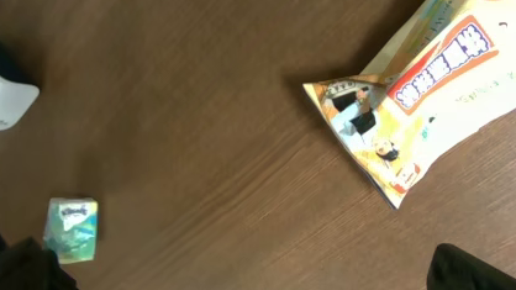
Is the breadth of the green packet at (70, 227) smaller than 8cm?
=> yes
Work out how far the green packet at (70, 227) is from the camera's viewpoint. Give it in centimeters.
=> Approximately 48.2cm.
